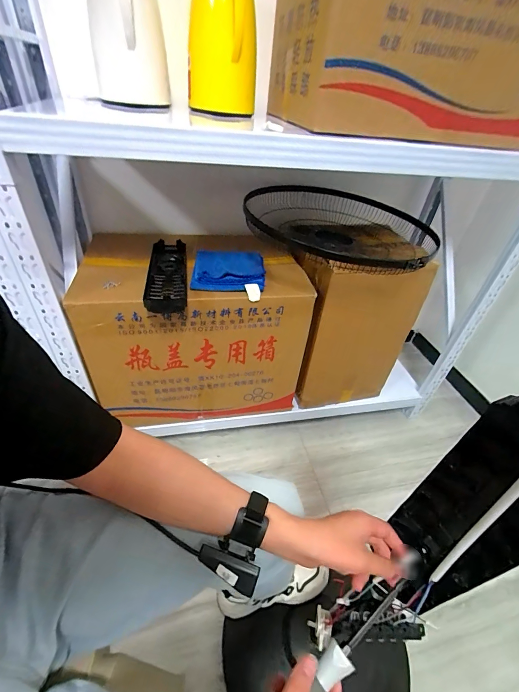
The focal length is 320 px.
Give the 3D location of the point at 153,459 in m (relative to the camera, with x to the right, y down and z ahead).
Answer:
(-0.116, 0.124, 0.343)

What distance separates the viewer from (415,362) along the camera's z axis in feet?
4.96

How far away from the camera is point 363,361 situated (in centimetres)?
104.2

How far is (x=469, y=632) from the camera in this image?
760 mm

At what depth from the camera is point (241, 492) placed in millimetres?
368

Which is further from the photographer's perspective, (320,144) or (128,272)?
(128,272)

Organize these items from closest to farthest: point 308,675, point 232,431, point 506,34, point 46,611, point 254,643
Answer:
point 308,675 < point 46,611 < point 506,34 < point 254,643 < point 232,431

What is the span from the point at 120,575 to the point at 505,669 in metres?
0.95

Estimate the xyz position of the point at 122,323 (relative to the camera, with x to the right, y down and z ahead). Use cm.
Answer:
(-31.5, -5.2, 72.9)

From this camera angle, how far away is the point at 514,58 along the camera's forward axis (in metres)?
0.53

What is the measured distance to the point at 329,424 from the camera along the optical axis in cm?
125.0

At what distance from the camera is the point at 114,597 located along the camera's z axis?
1.161 feet

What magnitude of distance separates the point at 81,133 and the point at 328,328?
0.70 meters

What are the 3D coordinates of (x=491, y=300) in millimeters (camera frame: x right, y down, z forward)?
(672, -133, 914)

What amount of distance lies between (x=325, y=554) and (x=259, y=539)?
0.07 metres

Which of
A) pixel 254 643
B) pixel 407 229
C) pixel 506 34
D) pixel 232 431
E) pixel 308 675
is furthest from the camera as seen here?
pixel 232 431

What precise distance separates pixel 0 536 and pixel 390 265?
2.376ft

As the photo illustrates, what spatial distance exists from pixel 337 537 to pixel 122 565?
9.65 inches

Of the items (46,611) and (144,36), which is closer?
(46,611)

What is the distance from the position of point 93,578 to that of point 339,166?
0.72 m

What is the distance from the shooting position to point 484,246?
4.175 ft

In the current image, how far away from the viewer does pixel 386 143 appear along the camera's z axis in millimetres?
611
